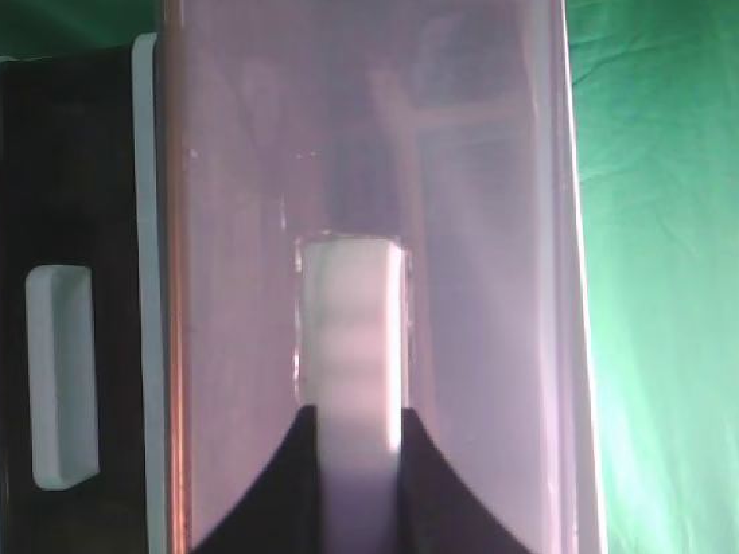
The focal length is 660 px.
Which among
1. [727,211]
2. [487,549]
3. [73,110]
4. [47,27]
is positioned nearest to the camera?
[487,549]

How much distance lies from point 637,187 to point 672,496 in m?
0.217

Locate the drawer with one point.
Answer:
(368, 157)

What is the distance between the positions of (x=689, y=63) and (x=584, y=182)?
108 millimetres

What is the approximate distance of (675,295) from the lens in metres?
0.470

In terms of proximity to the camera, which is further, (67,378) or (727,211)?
(727,211)

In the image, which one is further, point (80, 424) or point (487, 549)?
point (80, 424)

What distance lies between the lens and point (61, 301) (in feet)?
0.985

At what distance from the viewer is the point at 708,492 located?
1.528ft

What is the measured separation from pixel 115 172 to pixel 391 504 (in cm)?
27.6

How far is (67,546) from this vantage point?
0.313 m

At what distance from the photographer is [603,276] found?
0.480m

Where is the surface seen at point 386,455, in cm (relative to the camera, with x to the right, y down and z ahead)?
(0.3, 2.6, 9.8)

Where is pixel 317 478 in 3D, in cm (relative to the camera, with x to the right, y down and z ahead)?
(-0.7, 2.8, 9.2)

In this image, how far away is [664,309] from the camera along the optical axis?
47.2 centimetres

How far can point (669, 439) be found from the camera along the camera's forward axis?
47.1 cm

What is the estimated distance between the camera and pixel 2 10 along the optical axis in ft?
1.184

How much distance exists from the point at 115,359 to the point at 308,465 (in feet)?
0.822
